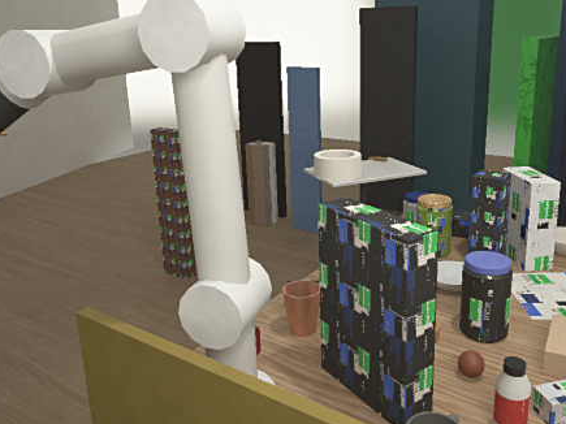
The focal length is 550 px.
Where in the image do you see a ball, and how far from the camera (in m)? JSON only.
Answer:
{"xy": [471, 363], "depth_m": 0.874}

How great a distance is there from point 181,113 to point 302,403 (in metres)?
0.374

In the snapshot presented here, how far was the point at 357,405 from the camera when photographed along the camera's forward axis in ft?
2.784

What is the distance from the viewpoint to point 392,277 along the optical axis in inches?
28.81

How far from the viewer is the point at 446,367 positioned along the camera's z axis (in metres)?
0.925

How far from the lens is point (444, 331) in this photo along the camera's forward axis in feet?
3.388

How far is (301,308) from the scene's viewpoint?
1.014m

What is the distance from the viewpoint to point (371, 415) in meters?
0.825

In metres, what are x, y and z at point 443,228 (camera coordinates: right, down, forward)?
(0.393, 0.040, 1.323)

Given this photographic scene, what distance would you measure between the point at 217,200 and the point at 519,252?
0.861 metres

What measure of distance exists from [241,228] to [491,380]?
0.487 meters

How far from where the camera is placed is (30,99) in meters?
0.824

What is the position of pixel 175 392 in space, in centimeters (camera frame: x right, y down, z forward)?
(-13.7, 22.9, 72.3)

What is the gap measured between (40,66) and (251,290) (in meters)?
0.425

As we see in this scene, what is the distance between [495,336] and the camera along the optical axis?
97.4 centimetres
